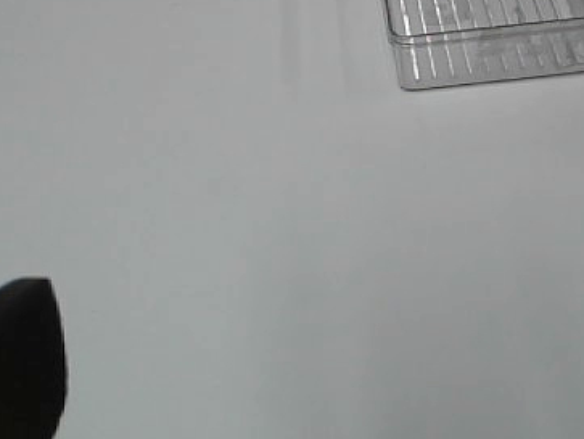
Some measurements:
[request] For the surface at <547, 114> and the surface at <536, 282>, how much farther from the camera is the first in inches?
[reply] 2.3 inches
[request] What is the direct line distance between the surface at <536, 282> and the surface at <295, 23> in inches?
[reply] 9.3 inches
[request] How far does the camera sit from the surface at <103, 304> in inches?
[reply] 16.3 inches
[request] Can you measure the surface at <526, 81> to the surface at <103, 304> in inches?
[reply] 10.6 inches
[request] Camera distance of the surface at <526, 81> in inches?
[reply] 18.3 inches
